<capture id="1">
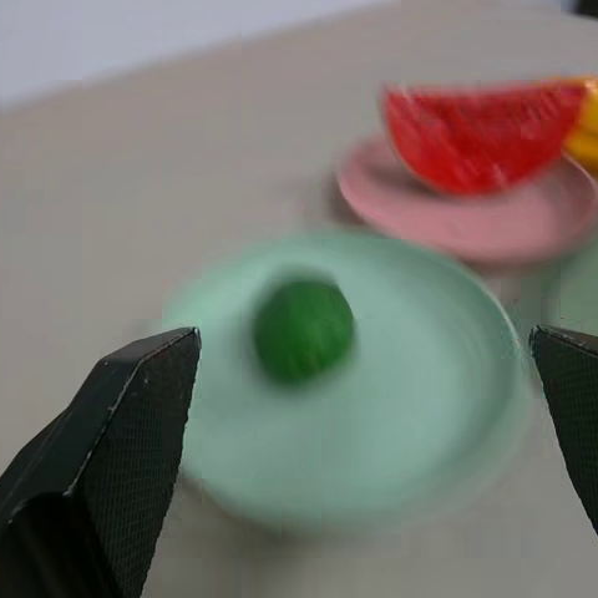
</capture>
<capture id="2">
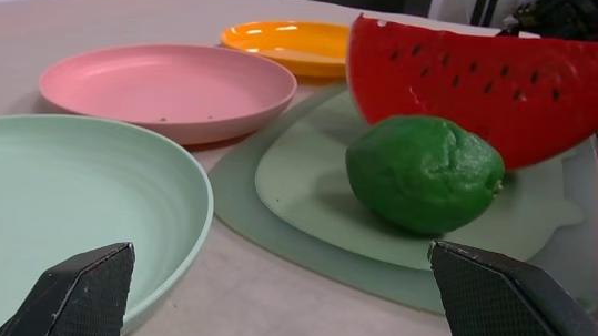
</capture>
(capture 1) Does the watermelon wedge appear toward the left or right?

Right.

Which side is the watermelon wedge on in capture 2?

Right.

